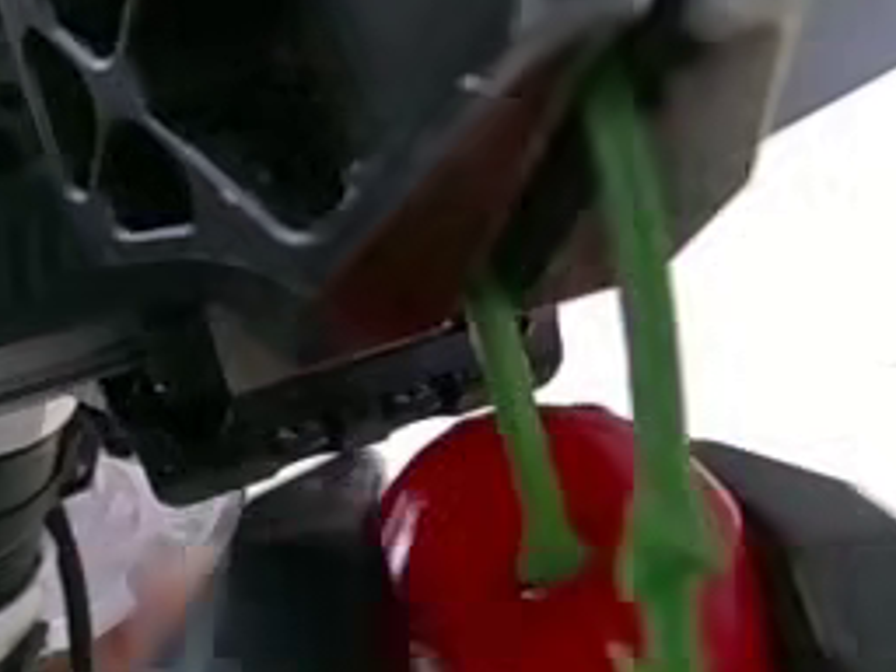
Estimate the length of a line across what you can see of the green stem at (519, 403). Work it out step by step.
True size ~ 1.5 cm
Edges: (496, 286), (555, 578)
Size in pixels = sqrt((555 - 496)**2 + (578 - 286)**2) = 298 px
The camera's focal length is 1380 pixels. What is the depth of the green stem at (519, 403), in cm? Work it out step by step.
Distance from the camera = focal length * true size / size in pixels = 1380 * 1.5 / 298 = 6.9 cm
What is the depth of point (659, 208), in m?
0.060
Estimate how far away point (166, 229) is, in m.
0.083
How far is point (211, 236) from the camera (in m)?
0.075
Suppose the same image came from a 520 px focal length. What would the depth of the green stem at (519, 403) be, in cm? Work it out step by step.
Distance from the camera = focal length * true size / size in pixels = 520 * 1.5 / 298 = 2.6 cm
